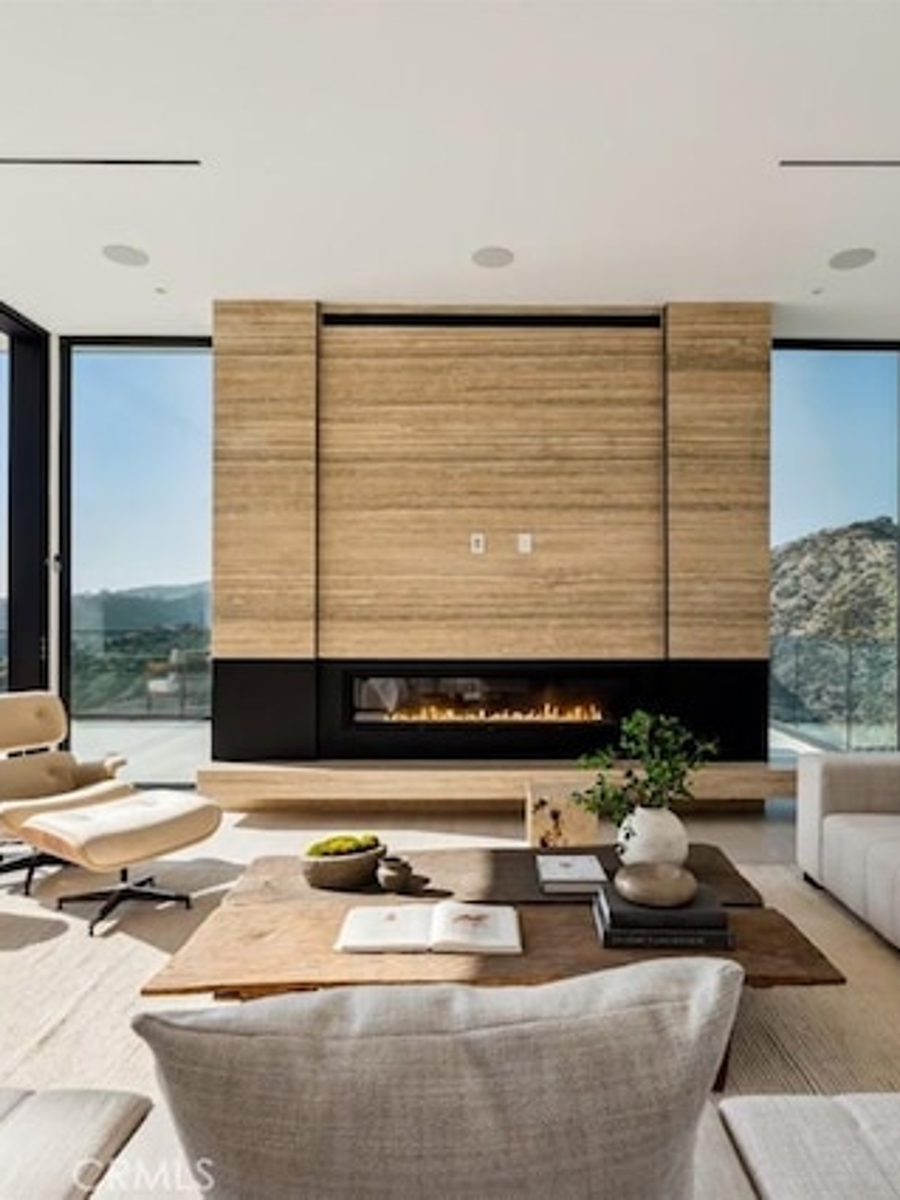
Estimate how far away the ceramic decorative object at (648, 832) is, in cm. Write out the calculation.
Opposite edges: (615, 840), (689, 840)
True size ≈ 21.6 cm
Size in pixels = 689 − 615 = 74 px
Focal length ≈ 840 px
Depth = focal length × true size / size in pixels = 840 × 21.6 / 74 = 245.2 cm
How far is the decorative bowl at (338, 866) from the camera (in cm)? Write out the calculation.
Opposite edges: (301, 864), (384, 854)
True size ≈ 25.4 cm
Size in pixels = √((384 − 301)² + (864 − 854)²) = 84 px
Depth = focal length × true size / size in pixels = 840 × 25.4 / 84 = 254.0 cm
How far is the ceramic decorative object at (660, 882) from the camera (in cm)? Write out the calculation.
Opposite edges: (612, 884), (697, 884)
True size ≈ 22.9 cm
Size in pixels = 697 − 612 = 85 px
Depth = focal length × true size / size in pixels = 840 × 22.9 / 85 = 226.3 cm
